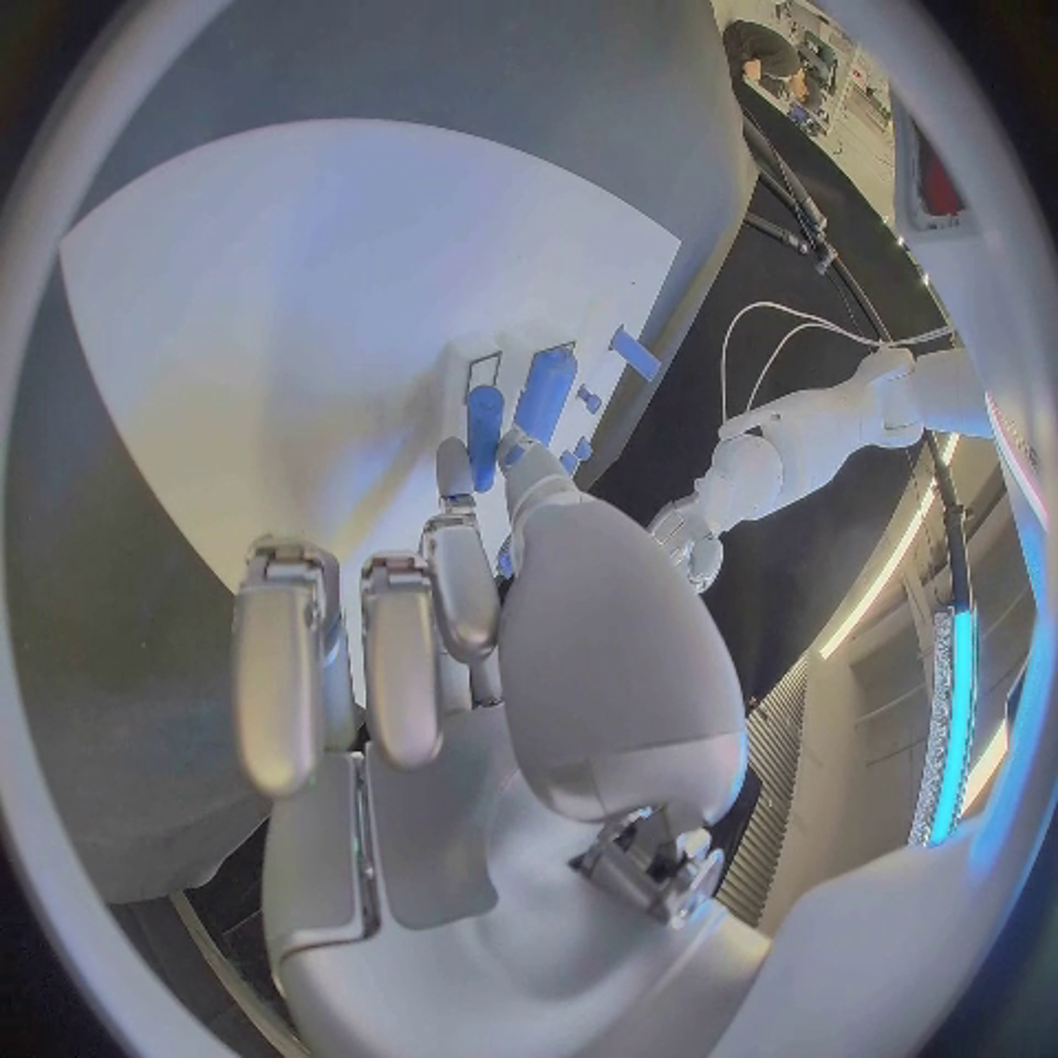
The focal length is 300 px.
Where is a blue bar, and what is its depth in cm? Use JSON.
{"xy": [552, 373], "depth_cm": 13.7}
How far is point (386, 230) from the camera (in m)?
0.064
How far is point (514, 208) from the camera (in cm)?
9.0
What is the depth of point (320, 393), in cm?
8.0
